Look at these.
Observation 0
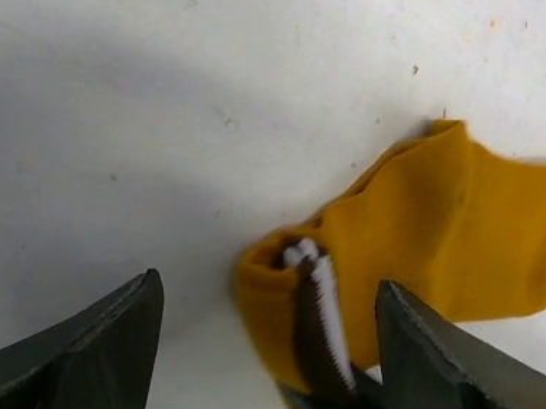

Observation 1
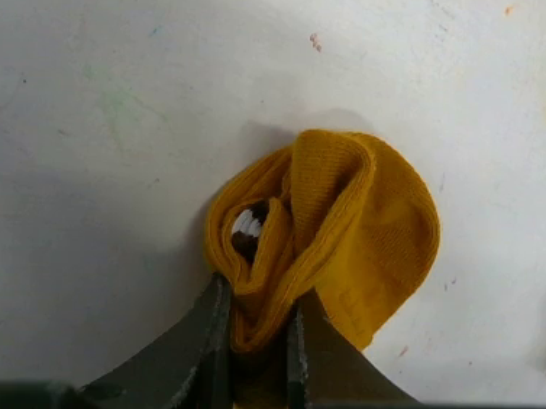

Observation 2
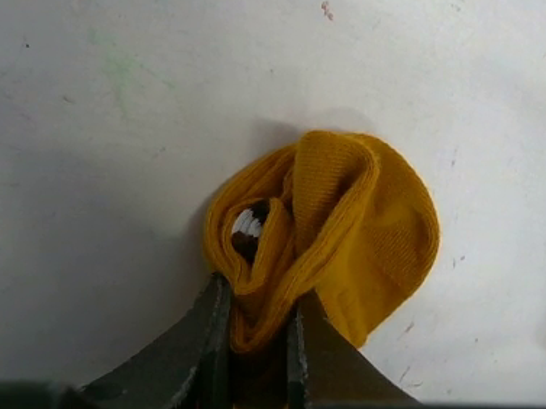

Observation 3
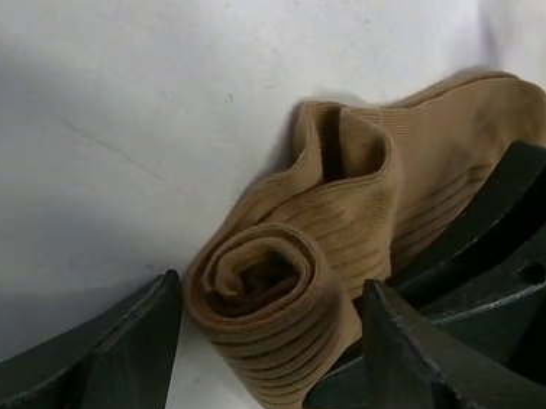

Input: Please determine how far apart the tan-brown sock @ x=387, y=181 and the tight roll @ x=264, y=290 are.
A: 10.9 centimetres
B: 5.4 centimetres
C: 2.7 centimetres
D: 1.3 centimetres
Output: B
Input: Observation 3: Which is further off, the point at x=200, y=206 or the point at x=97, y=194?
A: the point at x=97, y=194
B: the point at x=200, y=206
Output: B
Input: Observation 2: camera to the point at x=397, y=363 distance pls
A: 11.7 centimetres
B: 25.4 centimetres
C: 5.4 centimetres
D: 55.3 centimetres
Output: B
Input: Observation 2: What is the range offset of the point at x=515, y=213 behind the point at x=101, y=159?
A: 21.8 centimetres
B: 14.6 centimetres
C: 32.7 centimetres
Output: B
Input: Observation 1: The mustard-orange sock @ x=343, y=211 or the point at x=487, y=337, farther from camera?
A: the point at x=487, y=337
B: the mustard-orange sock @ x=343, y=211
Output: A
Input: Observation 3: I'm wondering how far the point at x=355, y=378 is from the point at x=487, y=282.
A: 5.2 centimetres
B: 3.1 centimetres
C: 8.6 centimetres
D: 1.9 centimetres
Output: A
